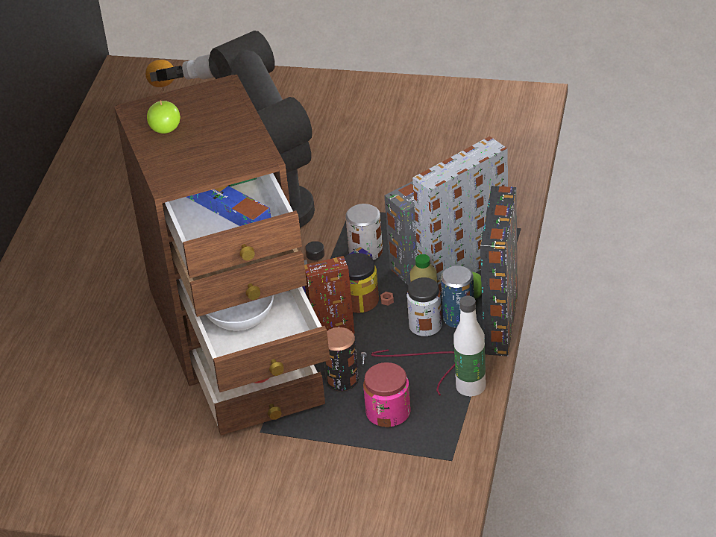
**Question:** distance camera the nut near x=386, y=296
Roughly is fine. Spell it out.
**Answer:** Three hundred eighty-two centimetres

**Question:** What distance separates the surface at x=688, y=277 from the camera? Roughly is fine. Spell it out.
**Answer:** Four hundred ninety-seven centimetres

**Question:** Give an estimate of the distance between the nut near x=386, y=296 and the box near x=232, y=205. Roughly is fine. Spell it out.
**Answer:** Fifty-four centimetres

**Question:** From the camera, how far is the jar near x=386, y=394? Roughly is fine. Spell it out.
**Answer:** Three hundred forty-eight centimetres

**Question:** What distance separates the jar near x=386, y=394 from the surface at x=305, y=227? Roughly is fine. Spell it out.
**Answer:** Sixty-six centimetres

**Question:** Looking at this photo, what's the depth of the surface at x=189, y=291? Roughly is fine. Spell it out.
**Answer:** Three hundred thirty-eight centimetres

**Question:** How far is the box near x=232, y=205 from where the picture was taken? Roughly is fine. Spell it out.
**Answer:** Three hundred forty centimetres

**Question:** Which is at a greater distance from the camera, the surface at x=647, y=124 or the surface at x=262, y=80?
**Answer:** The surface at x=647, y=124

